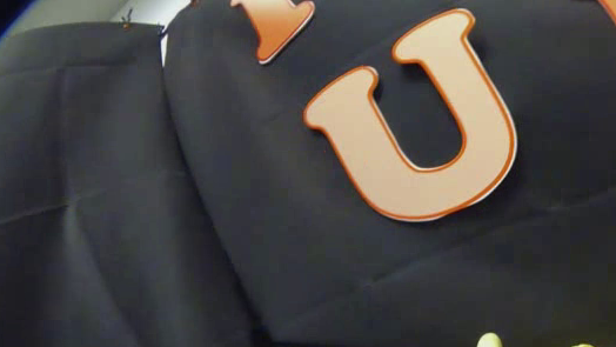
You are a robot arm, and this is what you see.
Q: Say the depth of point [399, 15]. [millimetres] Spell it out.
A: six hundred eleven millimetres
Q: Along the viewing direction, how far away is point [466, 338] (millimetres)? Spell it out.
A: five hundred sixty-four millimetres
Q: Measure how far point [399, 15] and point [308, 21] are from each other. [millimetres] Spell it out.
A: two hundred eight millimetres
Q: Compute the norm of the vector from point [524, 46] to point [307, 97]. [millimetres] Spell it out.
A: three hundred ninety-four millimetres
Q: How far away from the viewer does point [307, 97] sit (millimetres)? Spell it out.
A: seven hundred twenty-four millimetres
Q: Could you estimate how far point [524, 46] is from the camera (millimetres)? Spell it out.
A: four hundred ninety millimetres
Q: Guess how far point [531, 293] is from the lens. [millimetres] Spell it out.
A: five hundred millimetres
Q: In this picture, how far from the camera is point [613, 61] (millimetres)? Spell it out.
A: four hundred eighteen millimetres
